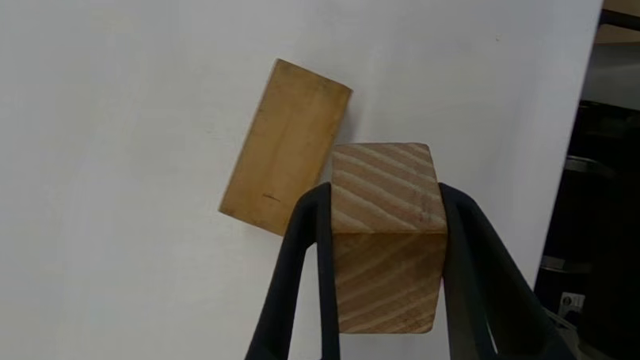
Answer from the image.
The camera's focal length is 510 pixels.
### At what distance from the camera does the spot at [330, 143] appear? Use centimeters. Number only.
19.2

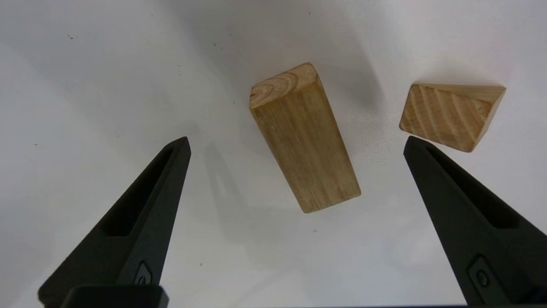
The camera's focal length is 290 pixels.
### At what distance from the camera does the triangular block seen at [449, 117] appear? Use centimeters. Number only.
12.7

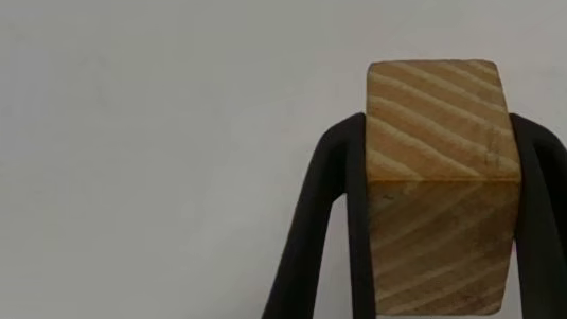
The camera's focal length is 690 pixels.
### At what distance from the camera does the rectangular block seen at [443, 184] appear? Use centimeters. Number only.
10.8

